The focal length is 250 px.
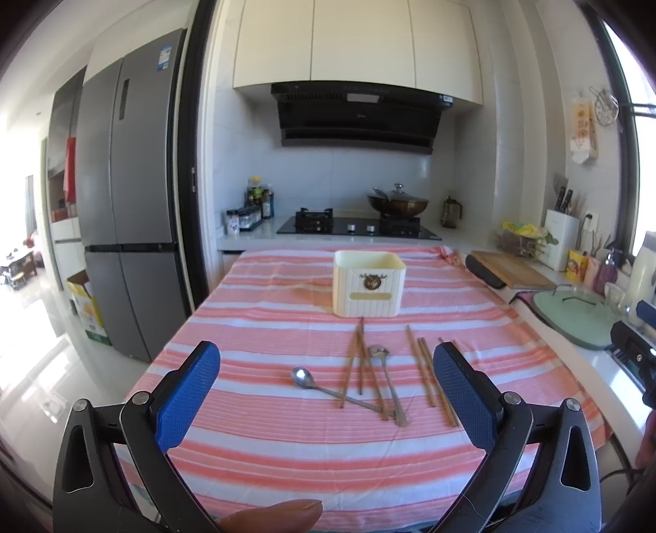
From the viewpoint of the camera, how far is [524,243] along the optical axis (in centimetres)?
84.8

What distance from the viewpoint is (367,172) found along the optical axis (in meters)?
1.428

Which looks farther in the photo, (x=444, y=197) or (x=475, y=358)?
(x=444, y=197)

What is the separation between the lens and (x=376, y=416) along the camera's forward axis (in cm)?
32.0

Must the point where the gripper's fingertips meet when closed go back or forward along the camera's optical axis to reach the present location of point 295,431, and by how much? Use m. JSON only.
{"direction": "forward", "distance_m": 0.164}

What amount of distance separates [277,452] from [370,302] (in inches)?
15.02

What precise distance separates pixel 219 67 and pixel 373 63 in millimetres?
694

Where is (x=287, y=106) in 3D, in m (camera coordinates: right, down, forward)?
(-0.199, -0.861, 1.113)

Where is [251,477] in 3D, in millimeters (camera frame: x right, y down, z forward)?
(-88, 246, 218)

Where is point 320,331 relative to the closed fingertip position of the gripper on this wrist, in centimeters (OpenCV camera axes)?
(-1.0, 9.2, 39.8)

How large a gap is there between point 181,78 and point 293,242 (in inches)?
34.31

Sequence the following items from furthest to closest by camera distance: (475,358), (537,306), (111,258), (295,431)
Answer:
(111,258), (537,306), (475,358), (295,431)

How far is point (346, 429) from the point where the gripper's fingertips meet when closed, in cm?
25.2

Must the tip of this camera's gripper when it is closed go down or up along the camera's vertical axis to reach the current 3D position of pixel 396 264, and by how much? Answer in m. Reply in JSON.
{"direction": "up", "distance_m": 0.053}

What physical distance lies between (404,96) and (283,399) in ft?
4.113

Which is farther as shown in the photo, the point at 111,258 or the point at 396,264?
the point at 111,258

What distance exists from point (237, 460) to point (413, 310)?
51.6cm

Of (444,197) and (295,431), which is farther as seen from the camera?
(444,197)

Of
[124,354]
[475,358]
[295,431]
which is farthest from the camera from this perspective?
[124,354]

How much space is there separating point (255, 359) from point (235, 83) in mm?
1217

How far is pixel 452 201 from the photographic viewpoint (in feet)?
4.343

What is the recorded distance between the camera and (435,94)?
914 millimetres

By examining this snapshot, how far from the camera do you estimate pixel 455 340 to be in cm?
48.8

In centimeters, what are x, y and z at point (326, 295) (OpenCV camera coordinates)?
(0.3, 6.5, 68.0)

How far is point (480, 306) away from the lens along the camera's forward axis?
610 millimetres

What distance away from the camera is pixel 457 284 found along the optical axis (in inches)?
29.39

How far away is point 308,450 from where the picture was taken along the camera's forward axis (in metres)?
0.266
